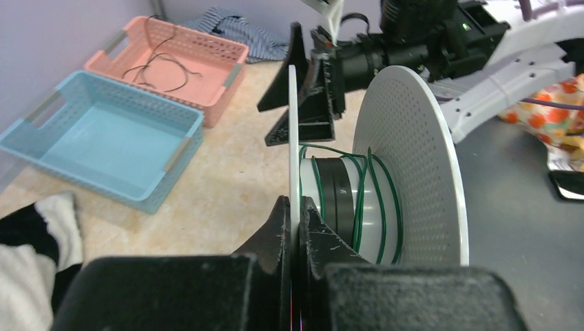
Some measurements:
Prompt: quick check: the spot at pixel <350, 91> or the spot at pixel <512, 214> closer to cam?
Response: The spot at pixel <350, 91>

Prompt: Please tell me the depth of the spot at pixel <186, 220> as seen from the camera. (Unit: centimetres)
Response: About 55.5 centimeters

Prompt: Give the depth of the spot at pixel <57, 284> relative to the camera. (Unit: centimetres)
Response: About 46.1 centimeters

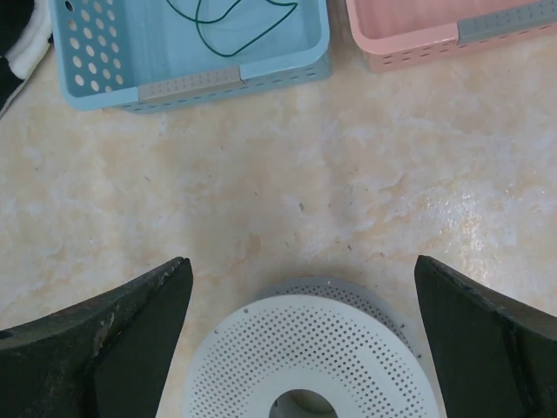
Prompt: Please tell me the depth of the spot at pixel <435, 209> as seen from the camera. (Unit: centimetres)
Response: About 31.1 centimeters

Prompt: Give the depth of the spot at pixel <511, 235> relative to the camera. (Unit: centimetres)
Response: About 29.5 centimeters

